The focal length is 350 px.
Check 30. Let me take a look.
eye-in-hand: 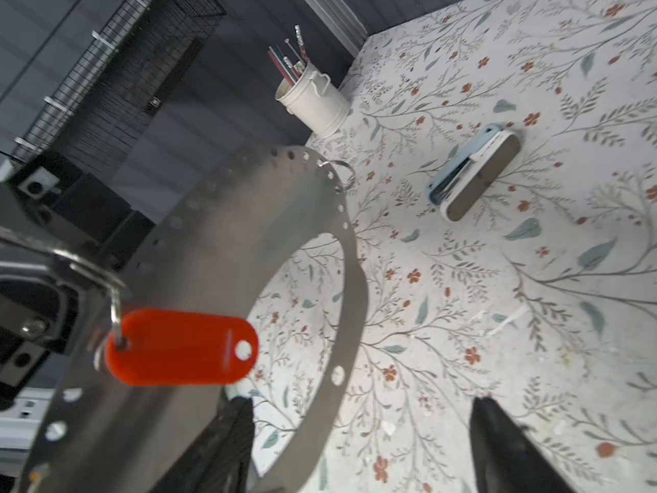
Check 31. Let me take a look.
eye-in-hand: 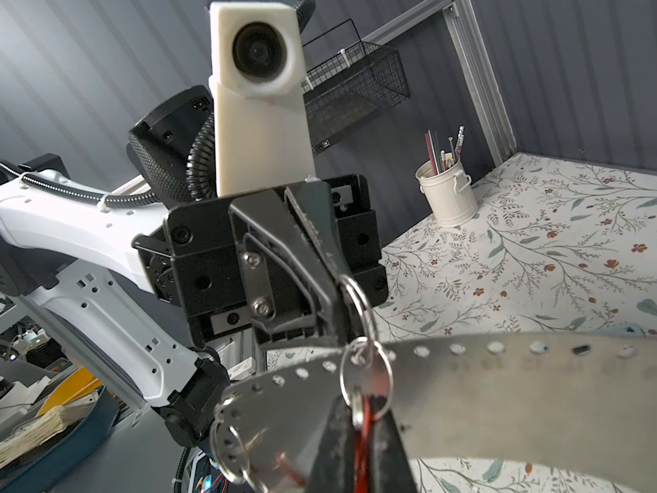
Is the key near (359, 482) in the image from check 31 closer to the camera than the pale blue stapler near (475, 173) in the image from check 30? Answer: Yes.
